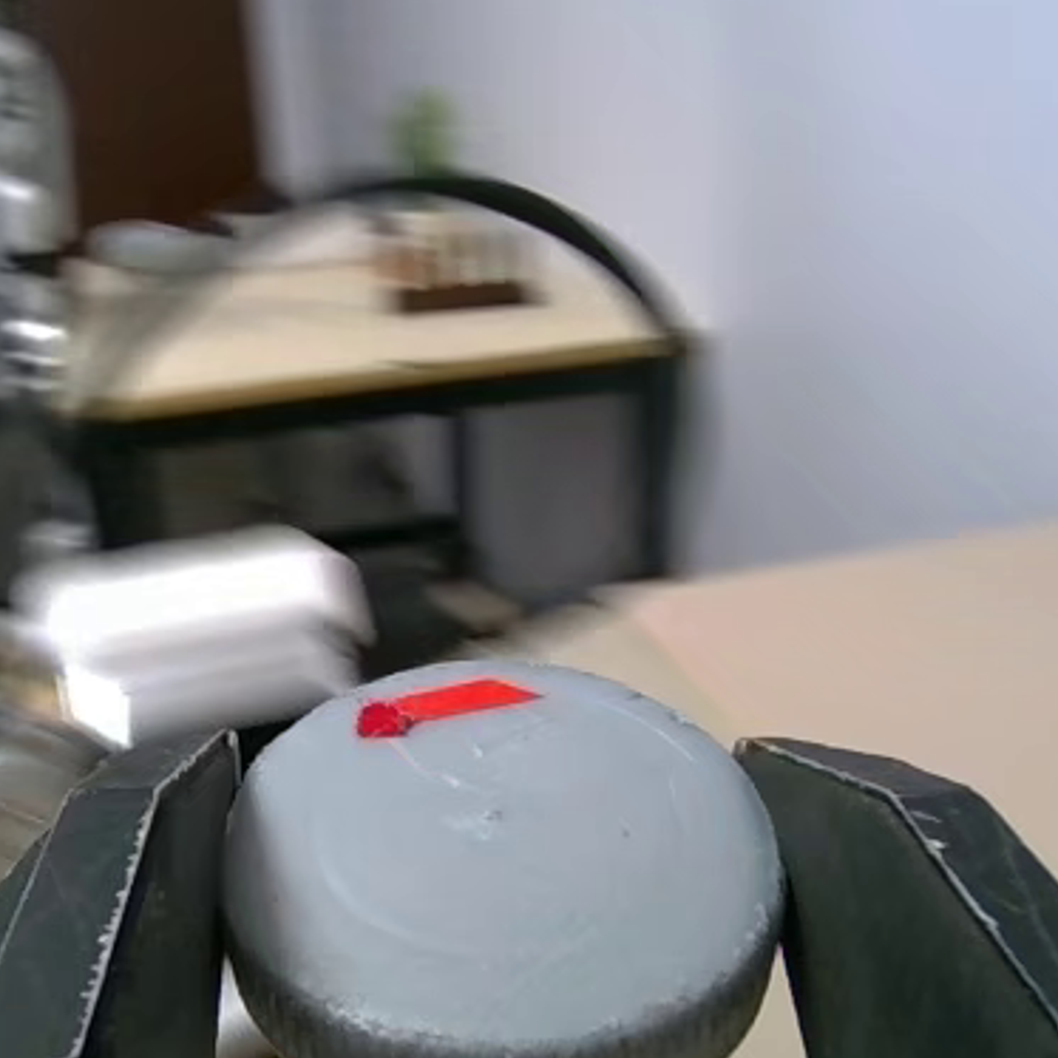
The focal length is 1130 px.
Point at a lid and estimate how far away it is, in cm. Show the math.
Position in the image: (500, 889)
Edges: (225, 900), (781, 900)
Apparent span = 781 - 225 = 556 px
True span ~ 4.2 cm
Depth = focal length * true span / apparent span = 1130 * 4.2 / 556 = 8.5 cm
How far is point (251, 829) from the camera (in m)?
0.092
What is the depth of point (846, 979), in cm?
7.9
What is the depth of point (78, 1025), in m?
0.061
